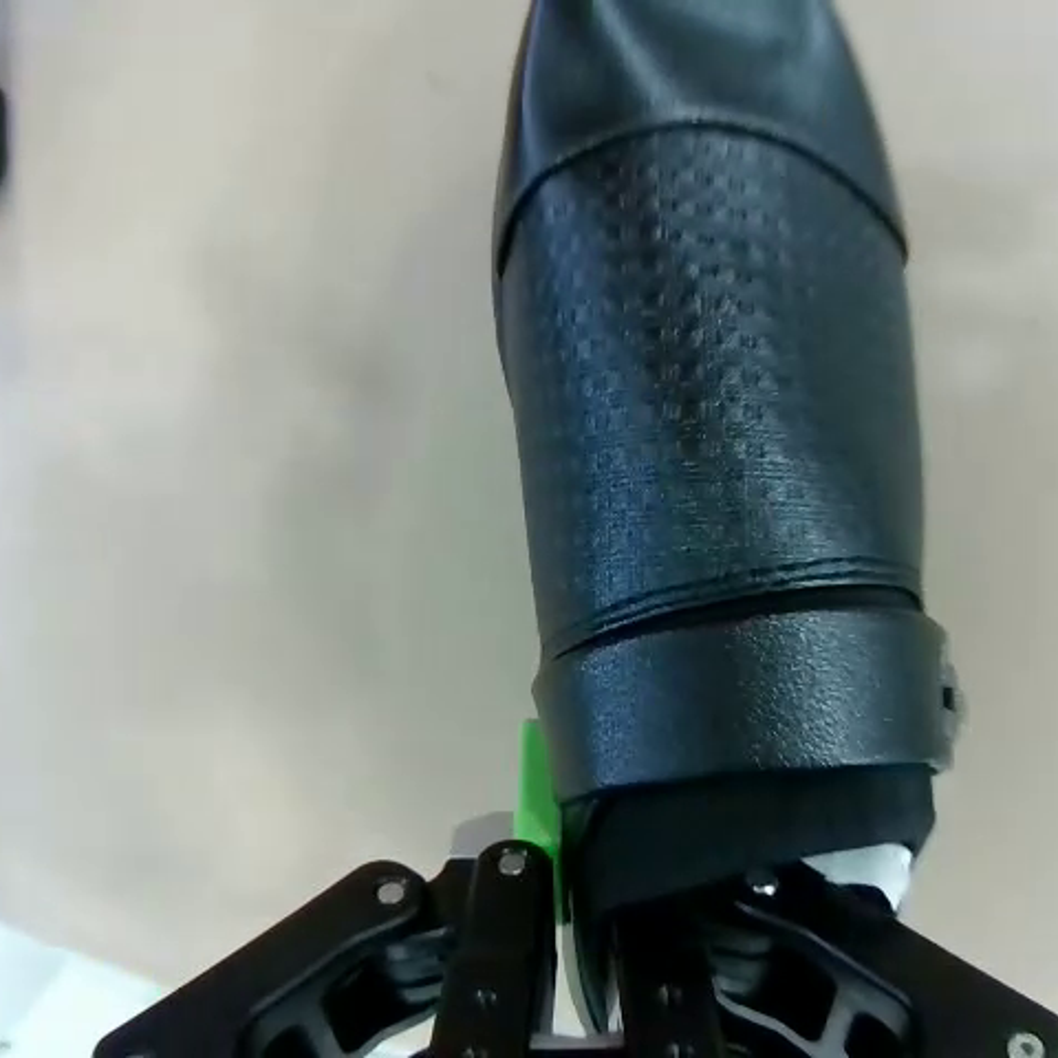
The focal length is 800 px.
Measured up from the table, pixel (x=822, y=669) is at 12.0 cm.
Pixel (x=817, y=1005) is 14.1 cm above the table.
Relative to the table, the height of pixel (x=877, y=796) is 12.4 cm.
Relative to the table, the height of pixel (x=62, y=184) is 0.0 cm.
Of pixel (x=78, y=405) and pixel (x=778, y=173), pixel (x=78, y=405) is lower.
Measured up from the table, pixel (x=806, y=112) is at 7.7 cm.
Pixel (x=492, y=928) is 14.0 cm above the table.
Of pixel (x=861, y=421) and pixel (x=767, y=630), pixel (x=861, y=421) is lower.
